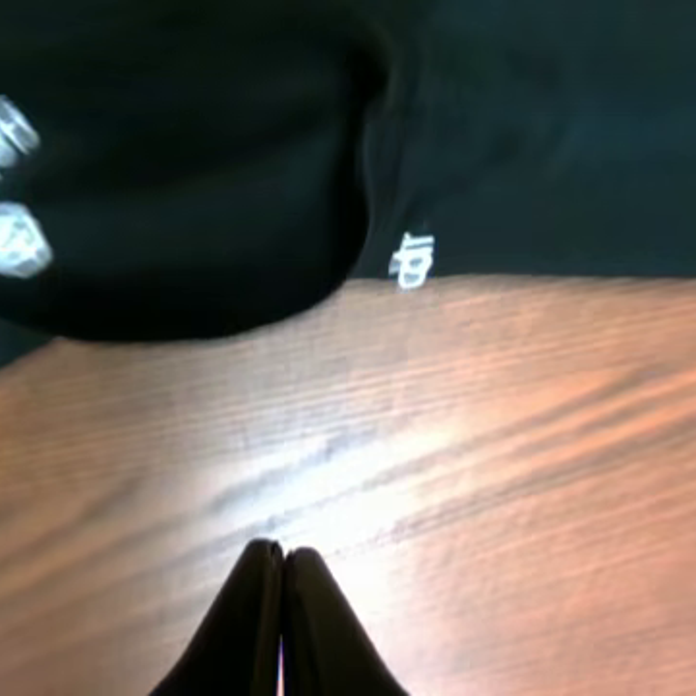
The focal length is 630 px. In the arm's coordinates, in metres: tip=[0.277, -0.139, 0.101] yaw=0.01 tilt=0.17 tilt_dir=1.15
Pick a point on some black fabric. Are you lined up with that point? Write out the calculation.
Black fabric: pixel (642, 138)
Going straight down, the gripper lands at: (260, 350)
Offset right in the image ≈ 0.108 m
Offset up in the image ≈ 0.066 m
Image right, in the arm's axes = (cos(yaw), sin(yaw)) = (cos(0.01), sin(0.01)) = (1.000, 0.010)
Image up, in the arm's axes = (-sin(yaw), cos(yaw)) = (-0.010, 1.000)
Move = offset right × image right + offset up × image up = 0.108 × (1.000, 0.010) + 0.066 × (-0.010, 1.000) = (0.107, 0.067) m
New position = tip + move = (0.277, -0.139) + (0.107, 0.067) = (0.384, -0.072) m
Length of the move = √(0.107² + 0.067²) = 0.126 m
Lined up (within 0.02 m)? 0.126 ≥ 0.02, so no
